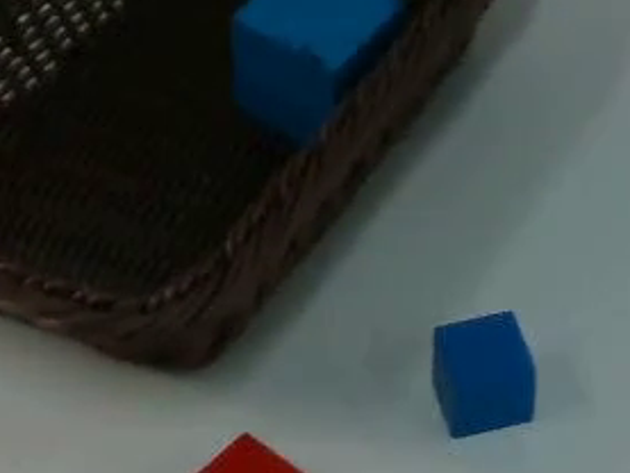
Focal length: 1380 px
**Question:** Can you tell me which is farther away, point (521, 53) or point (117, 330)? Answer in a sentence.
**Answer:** From the camera's viewpoint, the farther of point (521, 53) and point (117, 330) is point (521, 53).

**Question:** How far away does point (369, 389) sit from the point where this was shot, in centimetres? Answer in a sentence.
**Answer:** The camera sees point (369, 389) at a depth of 49.1 centimetres.

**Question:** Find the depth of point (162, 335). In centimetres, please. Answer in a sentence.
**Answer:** The camera sees point (162, 335) at a depth of 44.5 centimetres.

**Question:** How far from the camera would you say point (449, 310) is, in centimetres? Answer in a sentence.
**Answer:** From where the picture was taken, point (449, 310) is about 51.4 centimetres away.

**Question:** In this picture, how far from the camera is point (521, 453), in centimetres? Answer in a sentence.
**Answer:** The depth of point (521, 453) is 46.6 centimetres.

